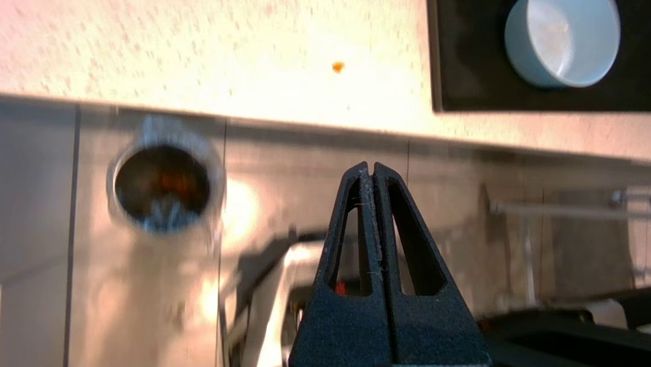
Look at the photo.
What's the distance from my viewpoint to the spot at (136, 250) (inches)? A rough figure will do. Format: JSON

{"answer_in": 41}

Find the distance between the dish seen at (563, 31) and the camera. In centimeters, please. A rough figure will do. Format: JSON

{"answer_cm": 43}

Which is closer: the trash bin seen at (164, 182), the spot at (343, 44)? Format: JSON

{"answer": "spot at (343, 44)"}

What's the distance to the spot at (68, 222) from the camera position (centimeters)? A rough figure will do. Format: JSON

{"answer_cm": 86}

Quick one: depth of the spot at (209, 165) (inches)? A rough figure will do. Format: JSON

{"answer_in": 33}

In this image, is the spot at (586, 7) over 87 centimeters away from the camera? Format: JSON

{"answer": false}

